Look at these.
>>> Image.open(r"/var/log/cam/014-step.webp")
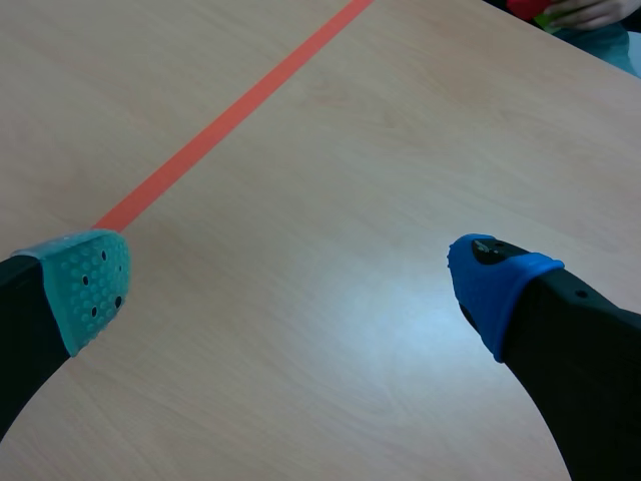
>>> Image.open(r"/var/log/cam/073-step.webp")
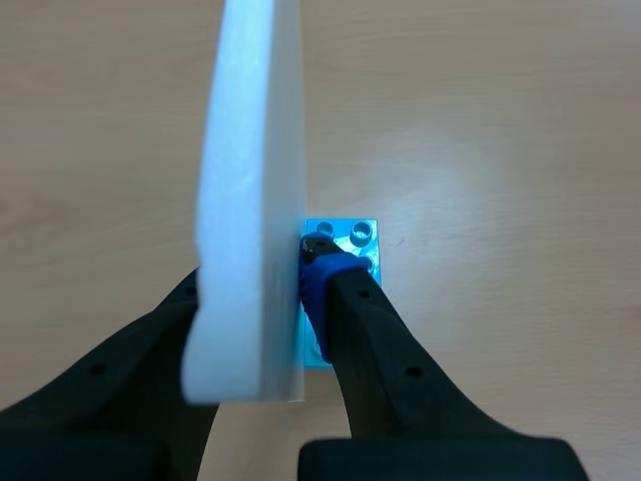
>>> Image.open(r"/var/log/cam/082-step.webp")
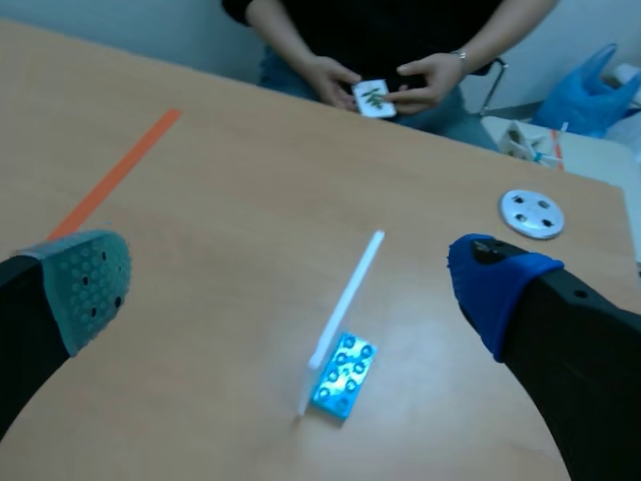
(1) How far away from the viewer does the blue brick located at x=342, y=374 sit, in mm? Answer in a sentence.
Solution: The camera is separated from the blue brick located at x=342, y=374 by 323 mm.
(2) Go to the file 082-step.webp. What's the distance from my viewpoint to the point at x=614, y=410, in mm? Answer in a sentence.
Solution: The depth of the point at x=614, y=410 is 64 mm.
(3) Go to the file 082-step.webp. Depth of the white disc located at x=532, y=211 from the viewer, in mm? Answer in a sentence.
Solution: The z-distance from the camera to the white disc located at x=532, y=211 is 467 mm.
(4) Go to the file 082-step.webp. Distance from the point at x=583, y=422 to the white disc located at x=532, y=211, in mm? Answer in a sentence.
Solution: The segment joining the white disc located at x=532, y=211 and the point at x=583, y=422 has a length of 449 mm.
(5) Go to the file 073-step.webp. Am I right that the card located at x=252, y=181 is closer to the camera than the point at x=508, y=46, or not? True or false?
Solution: true
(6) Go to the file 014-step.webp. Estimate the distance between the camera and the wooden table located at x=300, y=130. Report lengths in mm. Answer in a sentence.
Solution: From the lens, the wooden table located at x=300, y=130 is about 382 mm away.
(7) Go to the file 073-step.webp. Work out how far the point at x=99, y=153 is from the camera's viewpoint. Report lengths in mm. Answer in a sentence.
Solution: The camera is separated from the point at x=99, y=153 by 237 mm.
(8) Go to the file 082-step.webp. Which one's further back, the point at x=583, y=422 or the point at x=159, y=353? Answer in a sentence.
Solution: Of the point at x=583, y=422 and the point at x=159, y=353, the more remote from the camera is the point at x=159, y=353.
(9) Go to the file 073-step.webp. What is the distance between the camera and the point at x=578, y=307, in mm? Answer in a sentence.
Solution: Measured from the camera, the point at x=578, y=307 is 199 mm away.
